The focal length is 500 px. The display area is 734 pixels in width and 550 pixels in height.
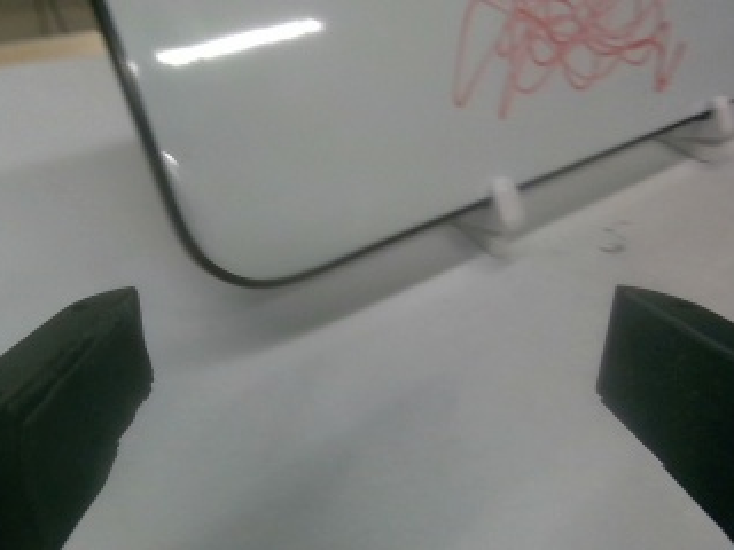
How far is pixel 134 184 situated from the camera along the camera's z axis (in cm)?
23.0

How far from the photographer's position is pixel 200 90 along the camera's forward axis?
145mm

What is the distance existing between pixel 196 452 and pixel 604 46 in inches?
9.98

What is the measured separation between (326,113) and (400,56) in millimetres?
39

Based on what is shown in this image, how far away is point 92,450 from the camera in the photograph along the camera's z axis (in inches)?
2.62

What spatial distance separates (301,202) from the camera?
0.169 metres

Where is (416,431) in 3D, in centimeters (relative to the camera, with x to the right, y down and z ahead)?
(1.6, 5.2, 16.7)

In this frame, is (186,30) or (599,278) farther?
(599,278)

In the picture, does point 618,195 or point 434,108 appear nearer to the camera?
point 434,108

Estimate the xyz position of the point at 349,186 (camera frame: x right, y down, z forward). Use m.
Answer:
(-0.007, -0.032, 0.178)

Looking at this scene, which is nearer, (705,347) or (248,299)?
(705,347)

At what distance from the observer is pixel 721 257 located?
0.829ft

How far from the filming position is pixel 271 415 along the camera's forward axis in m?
0.162

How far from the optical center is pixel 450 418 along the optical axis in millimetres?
172

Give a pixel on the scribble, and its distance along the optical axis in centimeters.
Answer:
(574,51), 23.7 centimeters

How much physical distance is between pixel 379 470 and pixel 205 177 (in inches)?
4.17

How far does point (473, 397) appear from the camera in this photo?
0.587 ft

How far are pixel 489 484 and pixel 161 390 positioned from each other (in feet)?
0.362
